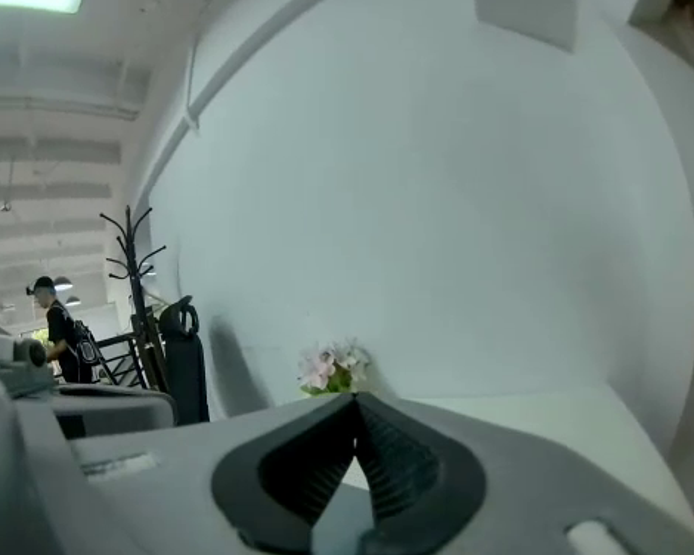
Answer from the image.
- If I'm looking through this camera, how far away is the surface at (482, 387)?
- Approx. 43.7 centimetres
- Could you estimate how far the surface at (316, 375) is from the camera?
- Approx. 45.4 centimetres
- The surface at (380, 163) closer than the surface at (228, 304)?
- Yes
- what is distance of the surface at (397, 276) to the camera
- Approx. 52.7 centimetres
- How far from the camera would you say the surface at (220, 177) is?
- Approx. 89.6 centimetres
